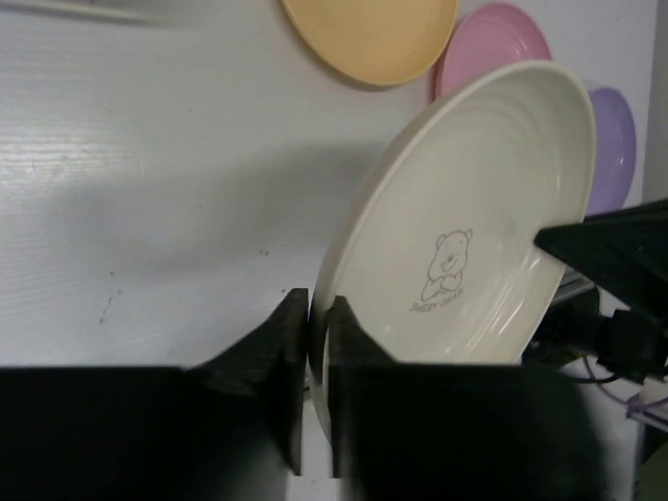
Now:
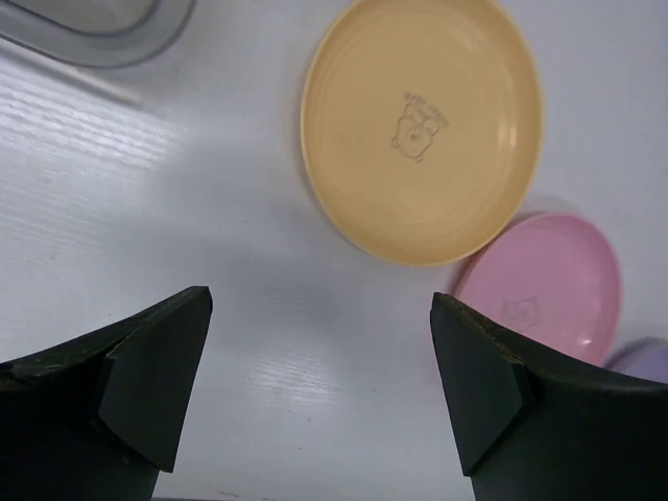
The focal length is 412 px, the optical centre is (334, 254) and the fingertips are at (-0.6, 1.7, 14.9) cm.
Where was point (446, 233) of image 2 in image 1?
[411, 52]
